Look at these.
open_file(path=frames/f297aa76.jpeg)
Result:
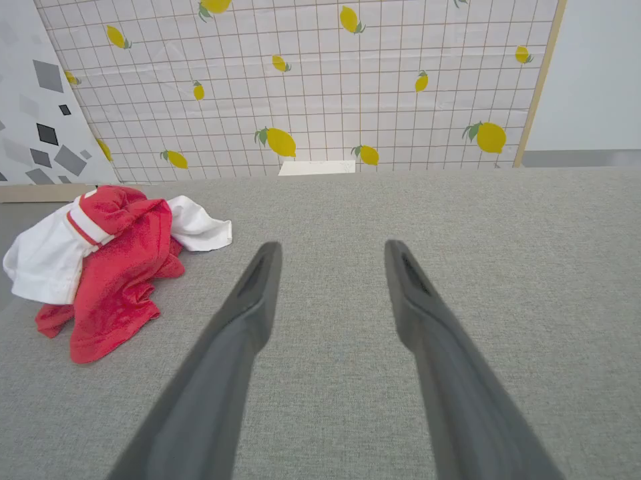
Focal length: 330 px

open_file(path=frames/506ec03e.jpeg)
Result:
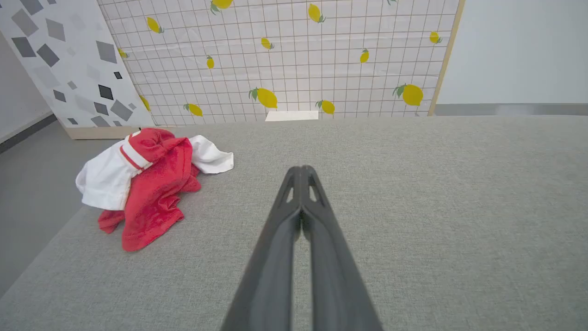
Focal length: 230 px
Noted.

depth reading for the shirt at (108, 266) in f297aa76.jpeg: 0.248 m.
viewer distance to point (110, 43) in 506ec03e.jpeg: 0.830 m.
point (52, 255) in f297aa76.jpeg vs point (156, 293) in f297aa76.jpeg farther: Point (156, 293) in f297aa76.jpeg.
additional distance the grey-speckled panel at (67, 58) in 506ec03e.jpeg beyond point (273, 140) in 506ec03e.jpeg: 0.491 m.
